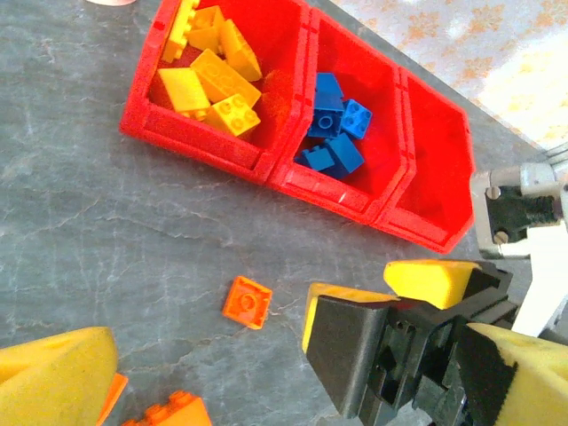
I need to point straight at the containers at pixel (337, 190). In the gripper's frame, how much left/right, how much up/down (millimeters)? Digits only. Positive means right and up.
[+49, -49]
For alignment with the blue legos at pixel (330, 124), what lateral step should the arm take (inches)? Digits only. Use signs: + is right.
+1.8
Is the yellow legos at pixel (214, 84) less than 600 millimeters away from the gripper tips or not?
yes
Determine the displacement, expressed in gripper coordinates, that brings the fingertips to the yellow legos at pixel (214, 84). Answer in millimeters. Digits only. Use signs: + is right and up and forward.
[-63, +41, +257]
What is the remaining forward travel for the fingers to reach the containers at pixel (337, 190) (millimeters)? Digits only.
231
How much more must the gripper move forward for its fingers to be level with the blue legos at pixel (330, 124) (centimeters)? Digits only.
28.4
